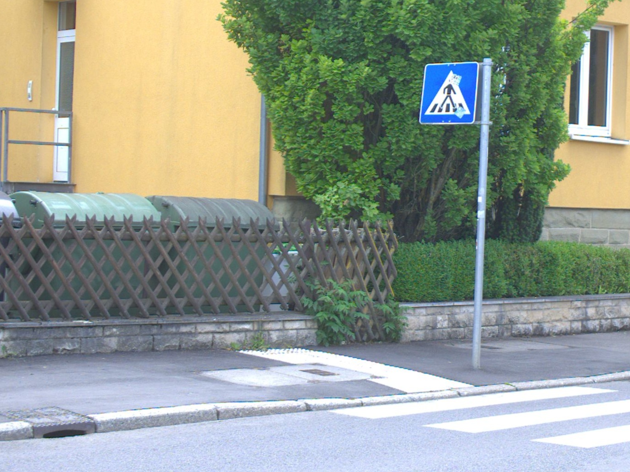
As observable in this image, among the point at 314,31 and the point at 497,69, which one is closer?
the point at 497,69

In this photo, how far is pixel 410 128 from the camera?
54.6ft

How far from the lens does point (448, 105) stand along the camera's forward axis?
15.2 m

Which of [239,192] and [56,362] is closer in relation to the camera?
[56,362]

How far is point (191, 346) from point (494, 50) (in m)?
4.52

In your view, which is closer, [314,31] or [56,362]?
[56,362]

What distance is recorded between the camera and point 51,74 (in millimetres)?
23146

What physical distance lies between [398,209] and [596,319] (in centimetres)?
310

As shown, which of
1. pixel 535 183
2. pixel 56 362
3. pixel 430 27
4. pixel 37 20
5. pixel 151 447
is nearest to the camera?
pixel 151 447

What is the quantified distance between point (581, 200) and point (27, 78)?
8593mm

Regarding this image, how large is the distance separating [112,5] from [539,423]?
11.5 meters

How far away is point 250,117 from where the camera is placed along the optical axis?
19034 millimetres

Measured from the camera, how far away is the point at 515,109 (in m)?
16.8

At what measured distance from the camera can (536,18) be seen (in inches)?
650

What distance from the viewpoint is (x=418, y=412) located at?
42.1 ft

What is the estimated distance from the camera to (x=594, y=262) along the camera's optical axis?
64.5 feet

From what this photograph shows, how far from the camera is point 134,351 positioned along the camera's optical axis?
14239 millimetres

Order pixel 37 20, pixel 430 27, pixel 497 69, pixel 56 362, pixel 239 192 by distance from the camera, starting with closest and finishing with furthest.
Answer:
pixel 56 362, pixel 497 69, pixel 430 27, pixel 239 192, pixel 37 20

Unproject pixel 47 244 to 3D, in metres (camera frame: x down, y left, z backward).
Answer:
(0.08, 2.39, -14.14)

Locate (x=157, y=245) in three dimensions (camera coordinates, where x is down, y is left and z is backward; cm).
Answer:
(9, 146, -1461)

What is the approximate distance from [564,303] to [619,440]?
7.36 metres

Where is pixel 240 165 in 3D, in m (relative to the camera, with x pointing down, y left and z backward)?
(-0.86, 0.91, -19.24)

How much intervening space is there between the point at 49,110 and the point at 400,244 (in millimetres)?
8269
